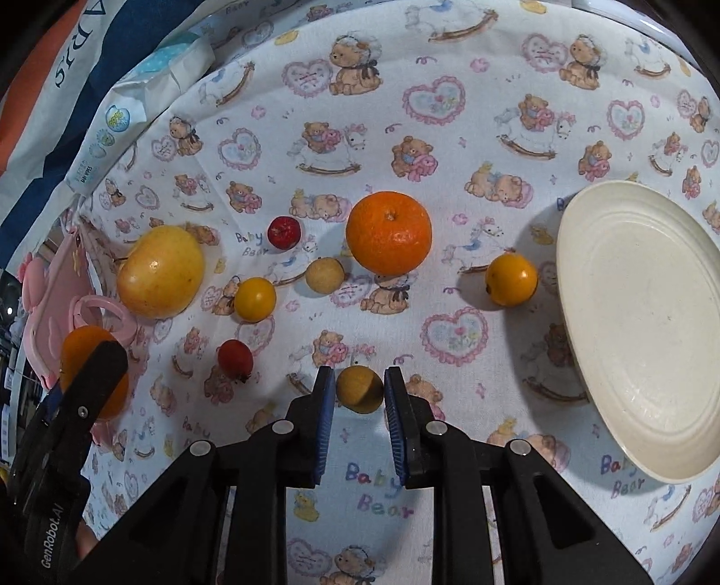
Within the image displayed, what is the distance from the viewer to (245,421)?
152 mm

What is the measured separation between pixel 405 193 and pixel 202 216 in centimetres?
18.1

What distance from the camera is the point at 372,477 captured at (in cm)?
11.7

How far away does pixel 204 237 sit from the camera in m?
0.238

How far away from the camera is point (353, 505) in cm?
11.2

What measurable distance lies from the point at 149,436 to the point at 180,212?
0.211 meters

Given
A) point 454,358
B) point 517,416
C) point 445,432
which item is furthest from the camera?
point 454,358

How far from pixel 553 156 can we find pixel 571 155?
0.015 meters

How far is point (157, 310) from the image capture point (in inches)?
7.44

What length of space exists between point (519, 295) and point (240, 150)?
0.196 meters

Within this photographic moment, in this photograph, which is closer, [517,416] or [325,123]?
[517,416]

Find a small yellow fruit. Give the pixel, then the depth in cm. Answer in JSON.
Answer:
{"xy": [358, 388], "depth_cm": 12.0}

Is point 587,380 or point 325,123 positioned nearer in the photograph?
point 587,380

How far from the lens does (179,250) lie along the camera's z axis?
0.632 feet

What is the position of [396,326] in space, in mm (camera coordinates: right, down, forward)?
(20, 12, 153)

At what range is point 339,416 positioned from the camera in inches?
5.44

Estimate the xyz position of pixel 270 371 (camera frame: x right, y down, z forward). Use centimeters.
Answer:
(-5.7, 4.3, 16.5)

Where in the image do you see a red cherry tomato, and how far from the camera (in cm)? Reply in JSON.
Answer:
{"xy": [234, 358], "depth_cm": 15.7}

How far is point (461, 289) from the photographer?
0.496ft

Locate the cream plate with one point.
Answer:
(648, 315)
